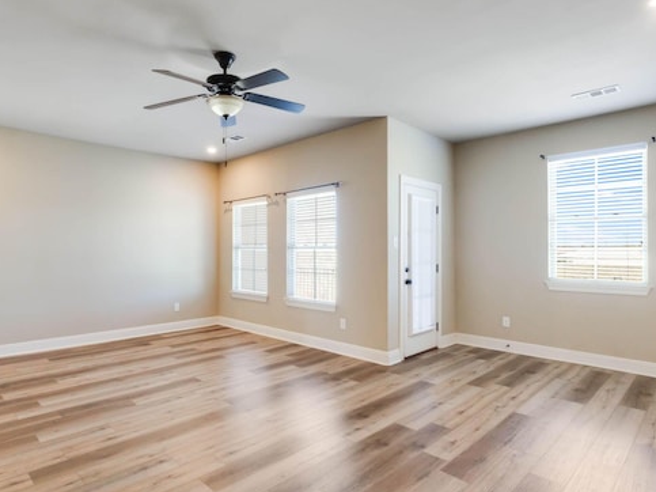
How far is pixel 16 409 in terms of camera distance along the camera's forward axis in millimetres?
3181

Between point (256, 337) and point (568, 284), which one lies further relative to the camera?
point (256, 337)

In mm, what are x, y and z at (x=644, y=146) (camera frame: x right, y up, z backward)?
(3260, 1035, -4527)

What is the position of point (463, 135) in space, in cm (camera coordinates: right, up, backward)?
(176, 145, -554)

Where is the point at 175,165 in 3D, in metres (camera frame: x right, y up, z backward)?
(-2.43, 1.29, -6.42)

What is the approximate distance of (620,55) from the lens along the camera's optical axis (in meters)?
3.30

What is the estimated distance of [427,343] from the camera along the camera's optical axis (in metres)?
5.38

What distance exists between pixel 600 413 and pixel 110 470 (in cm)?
359

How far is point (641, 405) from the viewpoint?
3.65 m

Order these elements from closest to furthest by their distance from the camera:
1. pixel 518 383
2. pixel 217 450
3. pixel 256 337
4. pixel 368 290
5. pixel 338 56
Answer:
pixel 217 450
pixel 338 56
pixel 518 383
pixel 368 290
pixel 256 337

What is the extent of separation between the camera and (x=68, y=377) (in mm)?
4025

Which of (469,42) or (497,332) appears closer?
(469,42)

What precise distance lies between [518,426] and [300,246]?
3.42m

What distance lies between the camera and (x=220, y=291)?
6984 mm

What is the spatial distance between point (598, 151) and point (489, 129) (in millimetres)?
1167

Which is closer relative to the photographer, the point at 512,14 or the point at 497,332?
the point at 512,14

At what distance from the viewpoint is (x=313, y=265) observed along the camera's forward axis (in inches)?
221

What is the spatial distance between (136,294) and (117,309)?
13.3 inches

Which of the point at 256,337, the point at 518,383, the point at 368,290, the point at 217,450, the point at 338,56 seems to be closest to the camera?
the point at 217,450

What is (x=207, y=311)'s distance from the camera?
22.5 ft

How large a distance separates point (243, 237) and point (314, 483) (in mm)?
4770

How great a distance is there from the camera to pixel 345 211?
516 cm

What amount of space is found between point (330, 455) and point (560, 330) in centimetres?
365
